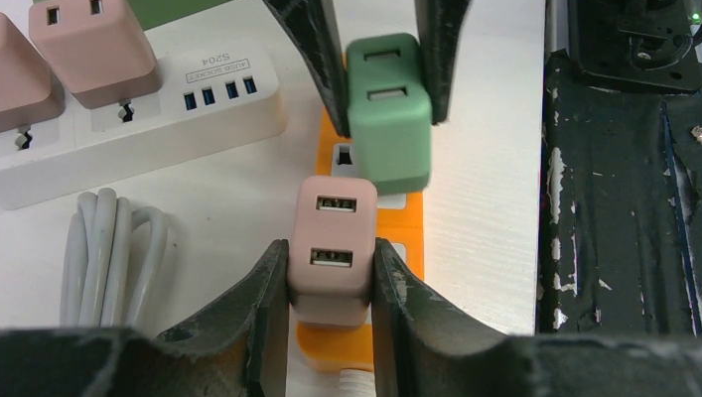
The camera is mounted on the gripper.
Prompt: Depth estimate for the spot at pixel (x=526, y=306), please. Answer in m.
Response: 0.196

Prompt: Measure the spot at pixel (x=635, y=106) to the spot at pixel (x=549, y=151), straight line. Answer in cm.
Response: 6.3

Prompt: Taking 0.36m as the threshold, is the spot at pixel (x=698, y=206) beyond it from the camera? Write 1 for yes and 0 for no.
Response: 0

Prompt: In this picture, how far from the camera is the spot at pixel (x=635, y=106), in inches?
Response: 9.9

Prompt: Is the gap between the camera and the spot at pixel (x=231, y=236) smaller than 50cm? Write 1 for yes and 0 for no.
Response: 1

